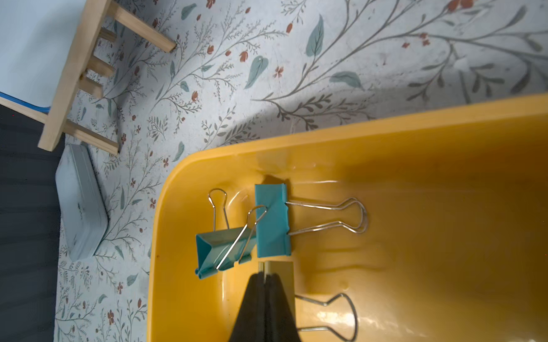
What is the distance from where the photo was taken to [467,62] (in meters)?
0.129

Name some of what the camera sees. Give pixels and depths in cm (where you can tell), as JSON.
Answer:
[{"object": "storage box", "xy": [399, 121]}, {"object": "yellow clip", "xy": [281, 269], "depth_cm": 9.7}]

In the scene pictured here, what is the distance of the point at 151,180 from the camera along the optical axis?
28.9 cm

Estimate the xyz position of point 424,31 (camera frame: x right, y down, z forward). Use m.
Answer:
(0.100, -0.087, 0.141)

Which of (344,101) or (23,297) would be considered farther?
(23,297)

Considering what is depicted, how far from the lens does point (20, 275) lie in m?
0.400

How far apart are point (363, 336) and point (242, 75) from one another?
22.9 centimetres

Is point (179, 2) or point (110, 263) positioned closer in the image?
point (179, 2)

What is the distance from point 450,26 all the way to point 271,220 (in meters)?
0.167

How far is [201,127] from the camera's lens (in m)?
0.246

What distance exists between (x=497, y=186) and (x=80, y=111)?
2.218 ft

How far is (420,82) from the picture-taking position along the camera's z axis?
0.139 meters

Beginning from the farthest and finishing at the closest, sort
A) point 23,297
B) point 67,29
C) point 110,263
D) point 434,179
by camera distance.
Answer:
point 23,297 → point 110,263 → point 67,29 → point 434,179

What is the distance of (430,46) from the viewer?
0.454 feet

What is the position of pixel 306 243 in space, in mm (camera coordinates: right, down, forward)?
(24, 52, 163)

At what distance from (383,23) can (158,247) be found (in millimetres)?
229

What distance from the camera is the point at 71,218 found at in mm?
347

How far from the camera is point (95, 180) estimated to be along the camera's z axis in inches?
14.43
